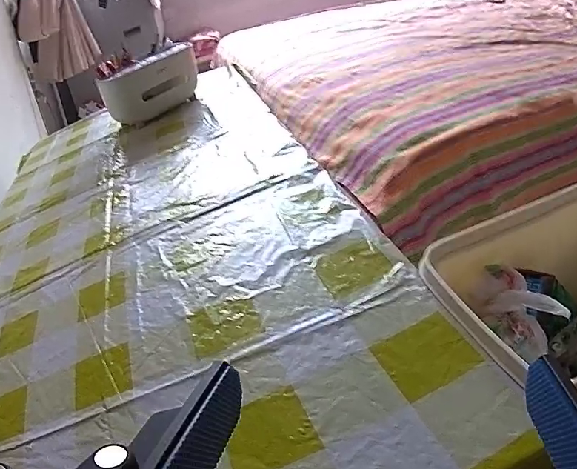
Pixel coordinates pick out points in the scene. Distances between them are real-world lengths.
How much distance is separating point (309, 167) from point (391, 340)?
0.934ft

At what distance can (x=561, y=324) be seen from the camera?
15.23 inches

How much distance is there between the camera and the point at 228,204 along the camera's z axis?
50.2 cm

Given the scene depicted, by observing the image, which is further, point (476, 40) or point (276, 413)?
point (476, 40)

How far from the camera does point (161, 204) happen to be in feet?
1.80

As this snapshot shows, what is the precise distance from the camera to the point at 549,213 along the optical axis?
35.6cm

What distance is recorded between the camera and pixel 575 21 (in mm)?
960

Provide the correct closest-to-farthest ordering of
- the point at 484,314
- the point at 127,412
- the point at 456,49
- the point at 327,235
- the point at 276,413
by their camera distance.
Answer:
the point at 276,413 < the point at 127,412 < the point at 484,314 < the point at 327,235 < the point at 456,49

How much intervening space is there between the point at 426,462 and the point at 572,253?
27.9cm

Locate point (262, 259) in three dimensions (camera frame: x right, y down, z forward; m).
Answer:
(-0.023, 0.022, 0.400)

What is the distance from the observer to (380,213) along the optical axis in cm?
47.2

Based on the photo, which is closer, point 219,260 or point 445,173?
point 219,260

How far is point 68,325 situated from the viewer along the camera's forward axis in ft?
1.30

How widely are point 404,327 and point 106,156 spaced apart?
658 mm

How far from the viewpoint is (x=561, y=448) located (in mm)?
77

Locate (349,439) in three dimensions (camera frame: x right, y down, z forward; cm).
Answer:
(3.1, 11.5, 23.6)

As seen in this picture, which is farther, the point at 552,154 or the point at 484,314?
the point at 552,154

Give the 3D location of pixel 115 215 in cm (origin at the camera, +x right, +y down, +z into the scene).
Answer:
(-22.6, -2.4, 55.8)

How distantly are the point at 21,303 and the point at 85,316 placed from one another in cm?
12.3

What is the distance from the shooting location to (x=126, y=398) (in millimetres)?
303

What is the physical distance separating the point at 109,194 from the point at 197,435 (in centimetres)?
59.0

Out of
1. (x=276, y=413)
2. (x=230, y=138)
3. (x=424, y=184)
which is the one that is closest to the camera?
(x=276, y=413)

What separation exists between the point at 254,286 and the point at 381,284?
0.343 feet
